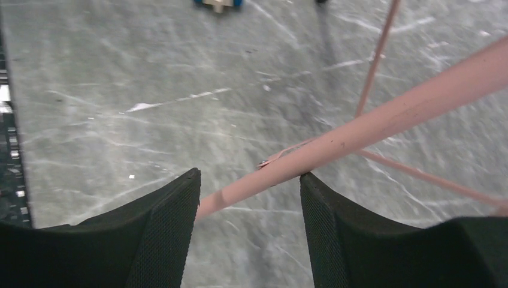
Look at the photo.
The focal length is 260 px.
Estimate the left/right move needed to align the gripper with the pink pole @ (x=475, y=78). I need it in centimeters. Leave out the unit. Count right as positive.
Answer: +8.5
